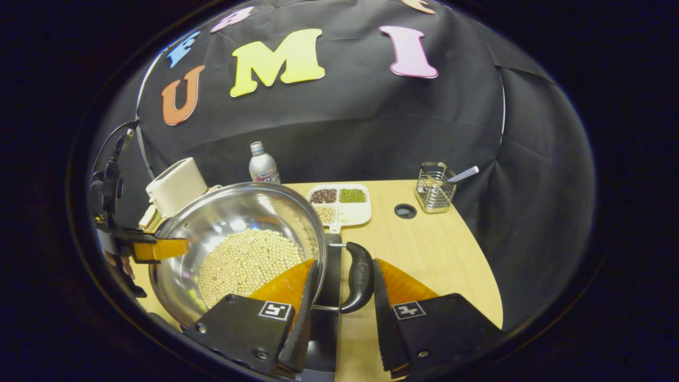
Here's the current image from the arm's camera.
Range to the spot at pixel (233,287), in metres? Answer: 0.158 metres
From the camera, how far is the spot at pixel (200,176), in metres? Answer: 0.482 metres
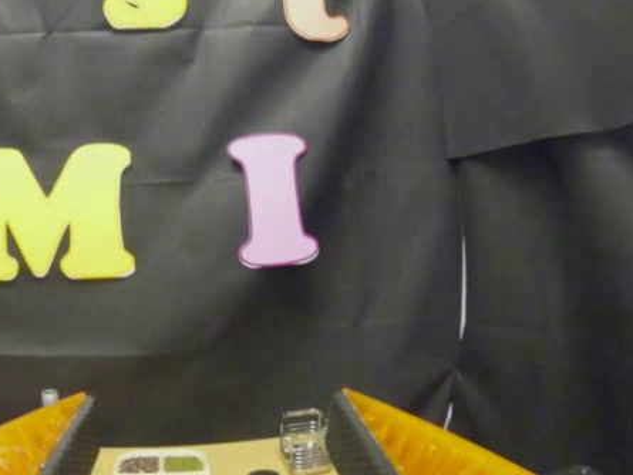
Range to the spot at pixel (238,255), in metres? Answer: 0.919 metres
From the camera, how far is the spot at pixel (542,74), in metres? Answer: 0.776 metres
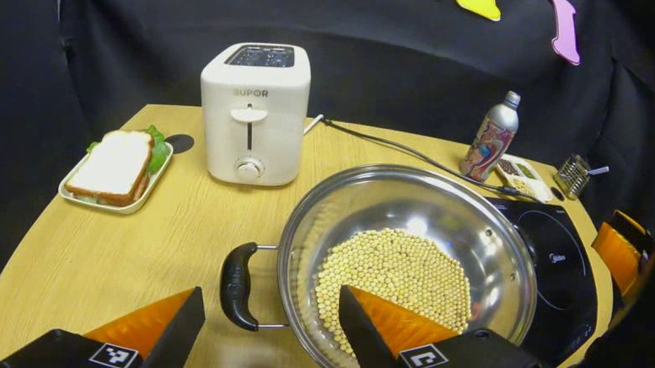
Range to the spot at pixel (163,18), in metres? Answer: 0.375 metres
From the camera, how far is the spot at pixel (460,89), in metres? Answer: 0.593 metres
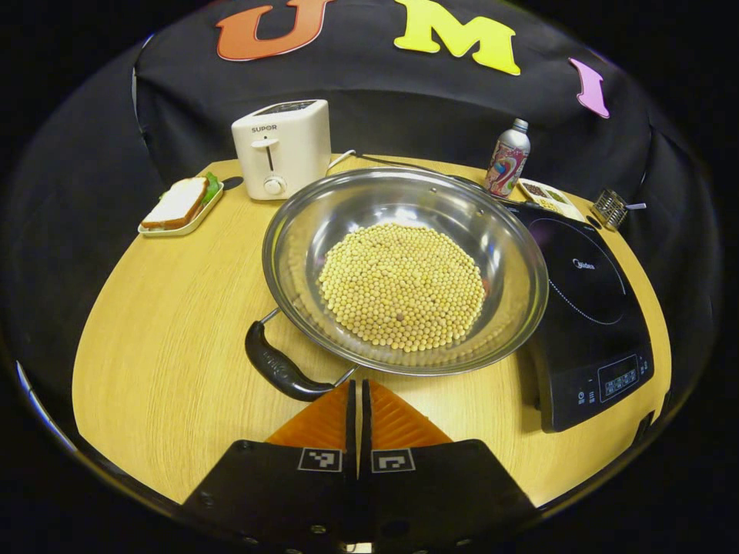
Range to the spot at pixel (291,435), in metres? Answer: 0.080 metres
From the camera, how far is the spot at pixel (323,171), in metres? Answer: 0.378 metres
